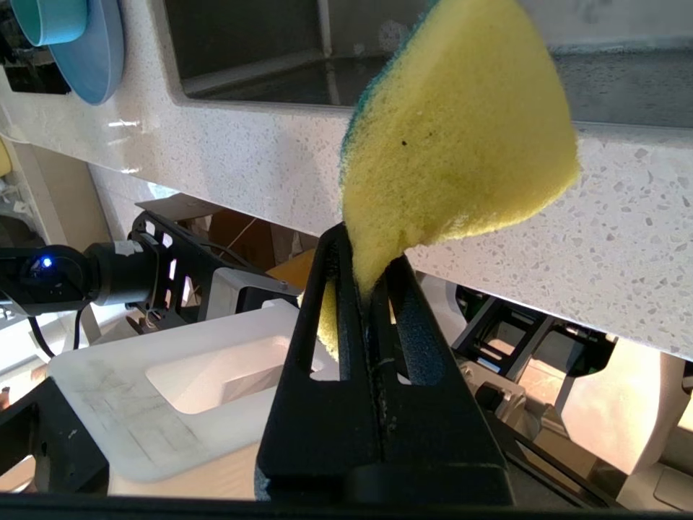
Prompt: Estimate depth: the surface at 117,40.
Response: Roughly 473 mm.

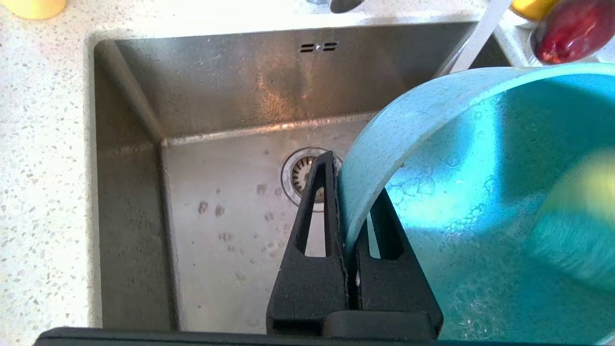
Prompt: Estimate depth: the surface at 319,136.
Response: Roughly 556 mm.

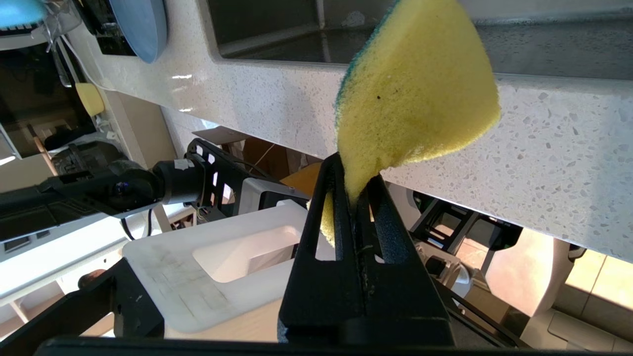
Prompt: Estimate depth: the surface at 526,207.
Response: Roughly 220 mm.

